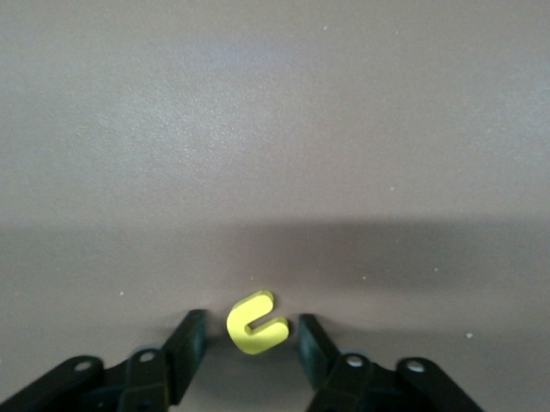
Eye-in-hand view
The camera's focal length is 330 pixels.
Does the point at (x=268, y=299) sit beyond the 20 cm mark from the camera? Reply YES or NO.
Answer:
NO
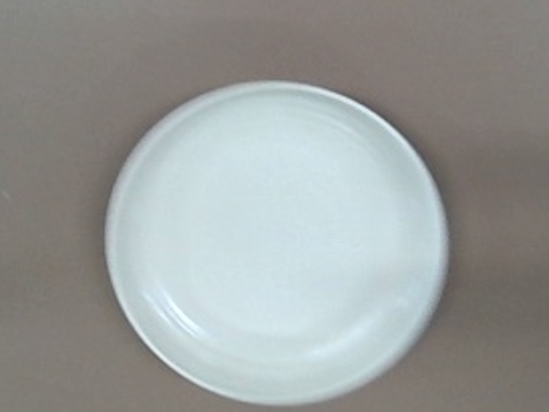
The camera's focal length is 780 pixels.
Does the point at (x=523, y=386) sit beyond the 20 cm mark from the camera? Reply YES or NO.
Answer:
YES
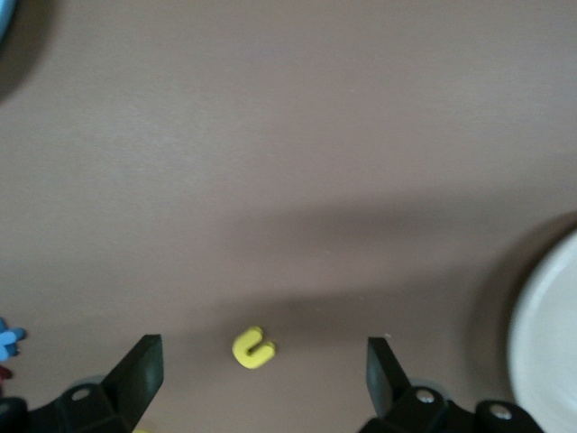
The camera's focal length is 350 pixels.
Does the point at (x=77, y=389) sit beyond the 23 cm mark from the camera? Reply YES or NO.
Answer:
NO
